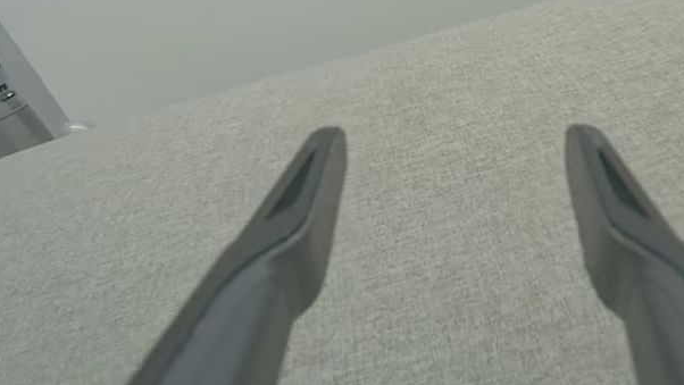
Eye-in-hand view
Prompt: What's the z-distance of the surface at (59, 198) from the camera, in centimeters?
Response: 31.9 centimeters.

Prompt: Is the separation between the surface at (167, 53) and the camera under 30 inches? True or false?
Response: True

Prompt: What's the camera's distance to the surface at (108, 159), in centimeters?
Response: About 33.9 centimeters from the camera.

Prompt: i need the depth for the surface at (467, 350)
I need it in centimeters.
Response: The depth is 17.1 centimeters.

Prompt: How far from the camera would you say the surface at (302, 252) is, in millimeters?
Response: Roughly 84 millimeters from the viewpoint.

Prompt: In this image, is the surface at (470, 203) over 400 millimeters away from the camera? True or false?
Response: False

